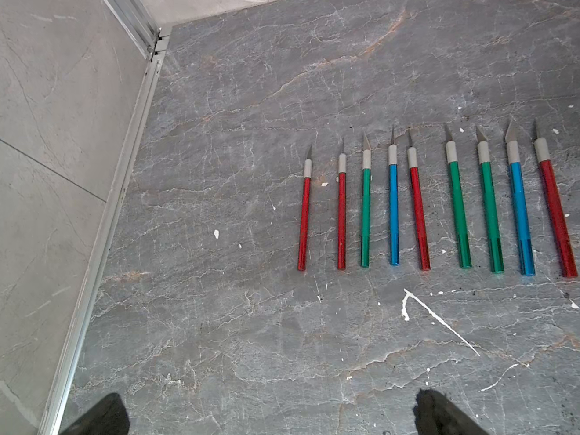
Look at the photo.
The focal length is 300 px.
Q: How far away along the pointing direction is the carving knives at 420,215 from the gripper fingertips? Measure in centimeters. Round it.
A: Still 19 centimeters.
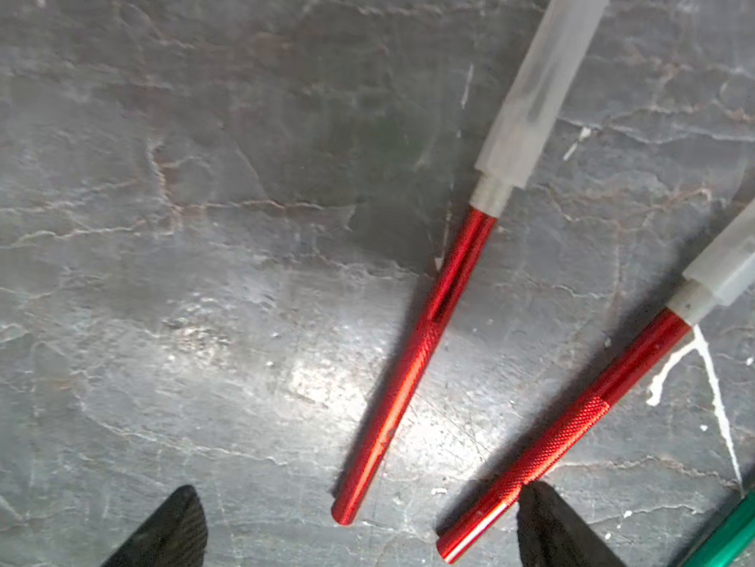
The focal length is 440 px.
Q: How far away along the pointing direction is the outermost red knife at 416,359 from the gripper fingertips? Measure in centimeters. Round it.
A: Still 3 centimeters.
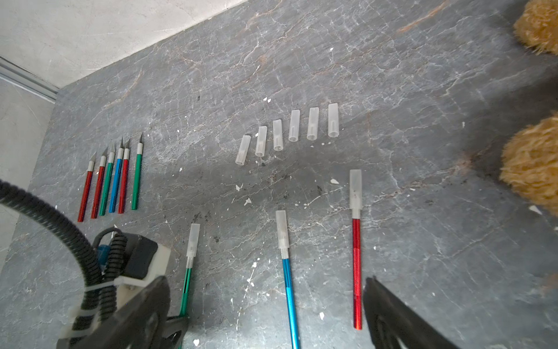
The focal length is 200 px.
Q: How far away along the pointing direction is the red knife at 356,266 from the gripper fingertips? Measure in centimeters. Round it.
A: Still 8 centimeters.
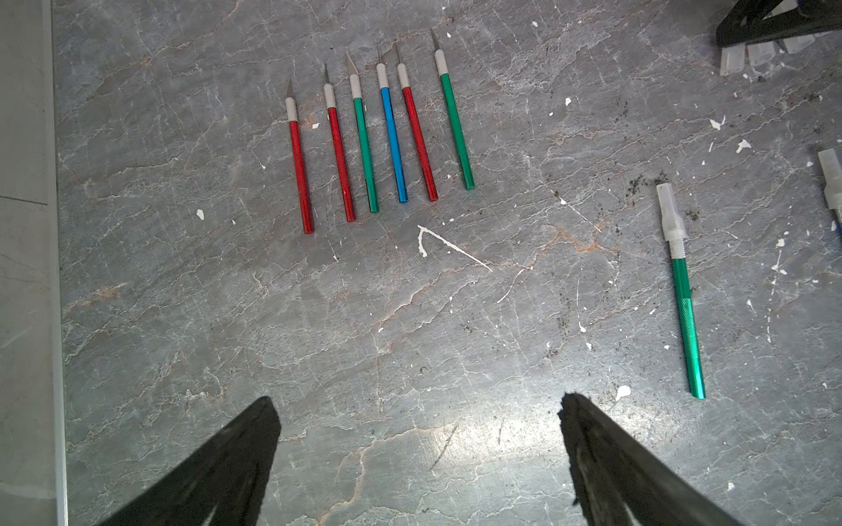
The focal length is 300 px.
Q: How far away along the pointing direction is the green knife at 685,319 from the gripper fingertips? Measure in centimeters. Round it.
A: Still 11 centimeters.
